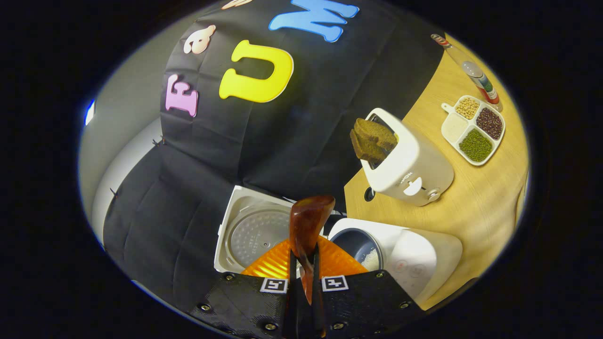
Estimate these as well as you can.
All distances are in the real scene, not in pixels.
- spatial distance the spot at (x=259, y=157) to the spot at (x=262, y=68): 494 millimetres.
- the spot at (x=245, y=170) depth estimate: 821 millimetres.
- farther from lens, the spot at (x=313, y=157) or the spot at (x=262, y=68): The spot at (x=313, y=157).
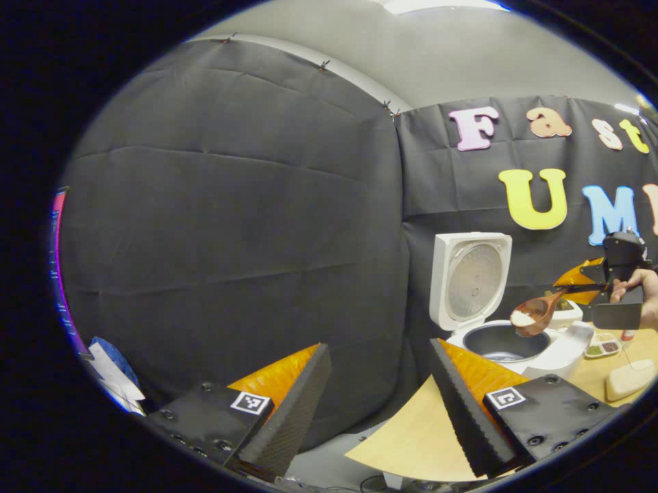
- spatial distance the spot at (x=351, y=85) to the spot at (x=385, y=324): 1556 millimetres.
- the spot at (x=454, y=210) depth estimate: 948 millimetres.
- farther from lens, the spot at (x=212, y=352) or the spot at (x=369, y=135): The spot at (x=369, y=135).
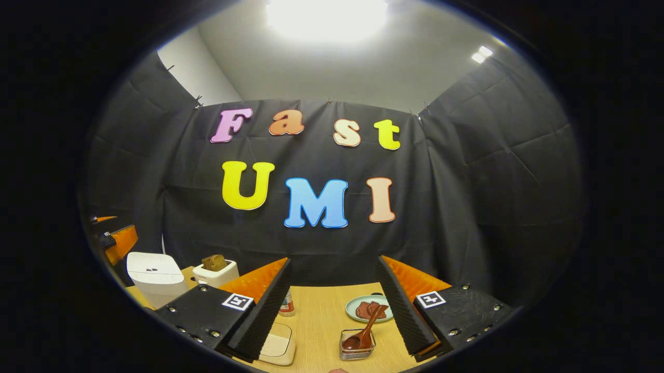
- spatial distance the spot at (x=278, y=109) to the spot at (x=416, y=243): 1361 millimetres.
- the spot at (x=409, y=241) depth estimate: 878 millimetres.
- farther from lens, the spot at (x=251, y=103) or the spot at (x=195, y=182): The spot at (x=251, y=103).
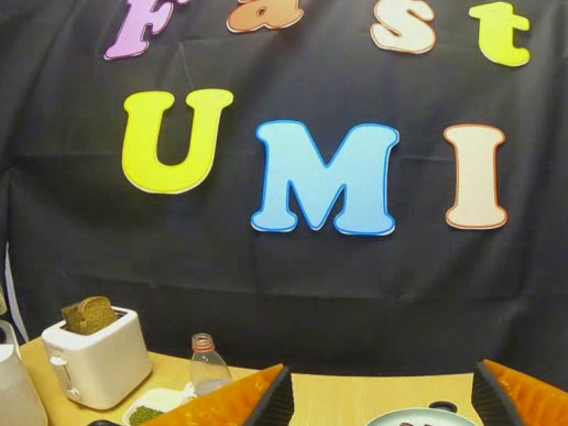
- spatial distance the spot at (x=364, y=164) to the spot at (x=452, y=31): 532 millimetres.
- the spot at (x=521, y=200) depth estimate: 722 millimetres.
